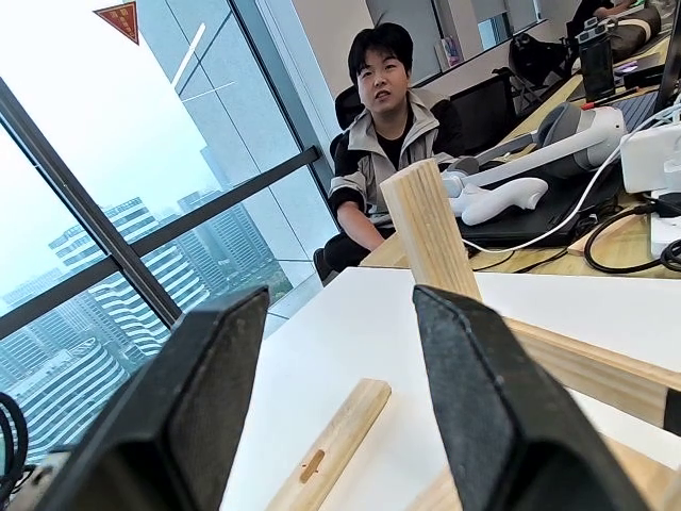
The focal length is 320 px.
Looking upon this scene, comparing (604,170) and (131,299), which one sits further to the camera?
(131,299)

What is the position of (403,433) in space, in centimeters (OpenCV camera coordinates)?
(6.1, 15.3, 31.2)

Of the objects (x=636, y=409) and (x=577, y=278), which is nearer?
(x=636, y=409)

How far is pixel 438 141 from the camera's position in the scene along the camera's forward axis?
104.7cm

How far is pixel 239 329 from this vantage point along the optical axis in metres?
0.08

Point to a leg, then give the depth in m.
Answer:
(427, 224), 0.205 m

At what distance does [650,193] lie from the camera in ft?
1.43

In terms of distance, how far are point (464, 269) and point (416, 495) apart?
187mm

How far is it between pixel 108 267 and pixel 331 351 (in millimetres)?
1226

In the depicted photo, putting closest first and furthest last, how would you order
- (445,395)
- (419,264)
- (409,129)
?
(445,395)
(419,264)
(409,129)

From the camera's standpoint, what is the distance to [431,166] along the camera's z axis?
0.20m

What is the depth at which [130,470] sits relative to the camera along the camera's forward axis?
50mm

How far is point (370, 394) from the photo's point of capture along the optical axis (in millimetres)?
348

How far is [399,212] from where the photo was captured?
0.669 ft

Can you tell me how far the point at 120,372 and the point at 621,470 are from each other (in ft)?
5.76

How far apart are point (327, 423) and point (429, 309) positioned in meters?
0.32

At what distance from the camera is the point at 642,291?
33.0 centimetres

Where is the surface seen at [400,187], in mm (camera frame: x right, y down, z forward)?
(37, -53, 198)
